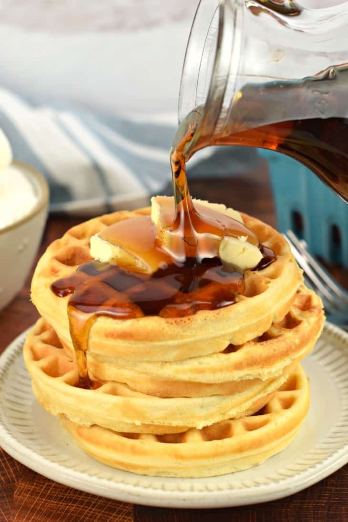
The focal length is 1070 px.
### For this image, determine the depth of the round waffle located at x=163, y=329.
Its depth is about 40.5 cm.

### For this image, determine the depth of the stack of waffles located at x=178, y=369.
Its depth is about 41.0 cm.

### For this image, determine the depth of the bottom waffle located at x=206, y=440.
Its depth is about 42.6 cm.

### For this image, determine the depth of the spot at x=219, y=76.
Its depth is about 38.8 cm.

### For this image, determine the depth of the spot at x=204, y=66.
Its depth is about 42.8 cm.

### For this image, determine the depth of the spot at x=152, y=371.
Its depth is about 41.3 cm.

